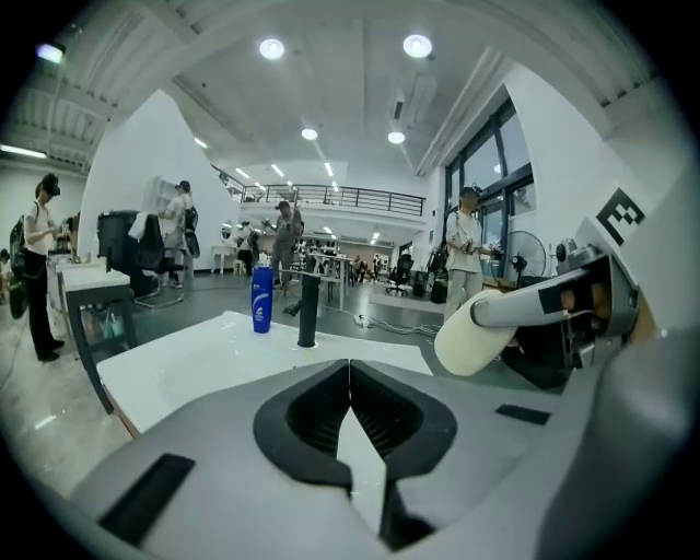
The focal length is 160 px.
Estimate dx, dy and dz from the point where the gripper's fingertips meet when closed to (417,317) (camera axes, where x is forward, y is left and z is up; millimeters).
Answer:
(2463, -1096, -560)

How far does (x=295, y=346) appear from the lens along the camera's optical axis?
0.395 metres

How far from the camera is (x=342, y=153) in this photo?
5.638 meters

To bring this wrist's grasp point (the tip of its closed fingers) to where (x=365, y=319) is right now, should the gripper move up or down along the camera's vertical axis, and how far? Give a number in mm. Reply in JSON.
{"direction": "down", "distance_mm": 480}

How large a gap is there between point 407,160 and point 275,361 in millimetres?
7374

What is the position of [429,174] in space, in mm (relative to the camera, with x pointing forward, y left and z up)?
(5541, -3141, 4210)

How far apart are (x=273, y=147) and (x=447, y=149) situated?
6.489m

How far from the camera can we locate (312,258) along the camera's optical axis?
8.053 ft

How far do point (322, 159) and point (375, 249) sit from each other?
4.544 metres

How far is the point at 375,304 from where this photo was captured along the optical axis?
3193mm

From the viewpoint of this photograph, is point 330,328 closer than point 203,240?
Yes

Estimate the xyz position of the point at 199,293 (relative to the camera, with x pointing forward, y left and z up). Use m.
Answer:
(2.062, 2.349, -0.207)

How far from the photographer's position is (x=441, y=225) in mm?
5023

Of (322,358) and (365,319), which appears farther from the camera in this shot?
(365,319)

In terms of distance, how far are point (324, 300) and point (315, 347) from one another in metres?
2.548

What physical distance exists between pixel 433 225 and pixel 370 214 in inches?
94.29

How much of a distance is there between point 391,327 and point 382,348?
5.628 feet

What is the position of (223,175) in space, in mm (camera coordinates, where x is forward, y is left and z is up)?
(4974, 5015, 4179)

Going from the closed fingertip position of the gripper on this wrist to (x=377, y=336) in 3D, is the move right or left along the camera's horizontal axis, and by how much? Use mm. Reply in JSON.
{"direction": "right", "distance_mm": 298}

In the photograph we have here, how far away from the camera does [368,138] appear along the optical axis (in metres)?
4.760

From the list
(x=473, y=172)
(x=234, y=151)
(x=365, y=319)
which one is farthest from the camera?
(x=234, y=151)

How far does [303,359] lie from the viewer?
0.348 meters

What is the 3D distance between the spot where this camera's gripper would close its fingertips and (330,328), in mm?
1770

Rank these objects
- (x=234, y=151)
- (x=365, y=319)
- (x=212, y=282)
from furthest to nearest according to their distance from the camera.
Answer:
1. (x=234, y=151)
2. (x=212, y=282)
3. (x=365, y=319)

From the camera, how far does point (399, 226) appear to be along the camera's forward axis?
6.392m

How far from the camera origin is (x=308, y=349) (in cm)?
38.9
